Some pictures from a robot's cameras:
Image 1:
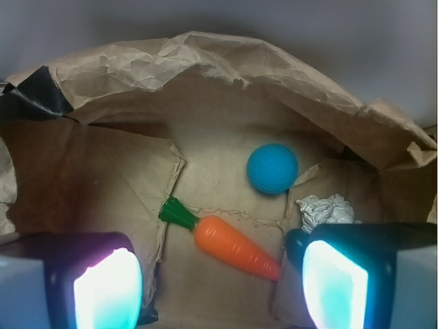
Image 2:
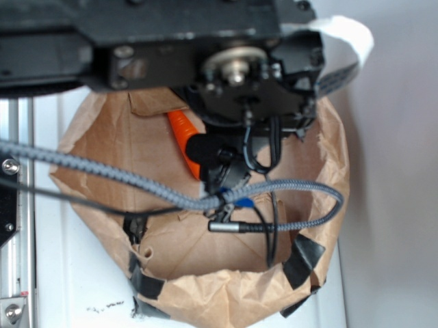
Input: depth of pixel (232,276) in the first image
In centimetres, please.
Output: 19.1
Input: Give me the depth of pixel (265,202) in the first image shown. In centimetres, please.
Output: 19.6
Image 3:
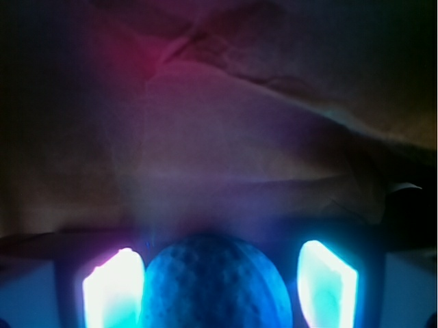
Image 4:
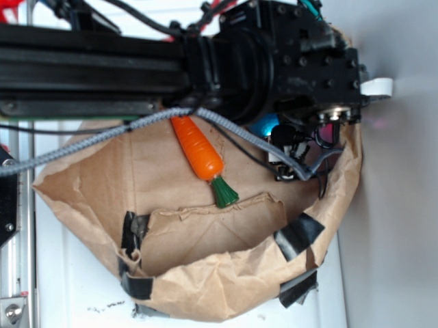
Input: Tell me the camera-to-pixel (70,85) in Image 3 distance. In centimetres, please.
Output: 9.0
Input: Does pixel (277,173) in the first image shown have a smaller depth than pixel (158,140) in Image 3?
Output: No.
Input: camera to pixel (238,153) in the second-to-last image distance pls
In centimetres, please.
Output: 9.3
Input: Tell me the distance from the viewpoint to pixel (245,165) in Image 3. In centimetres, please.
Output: 9.4
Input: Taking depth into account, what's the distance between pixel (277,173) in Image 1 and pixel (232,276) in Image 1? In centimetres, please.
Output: 9.5
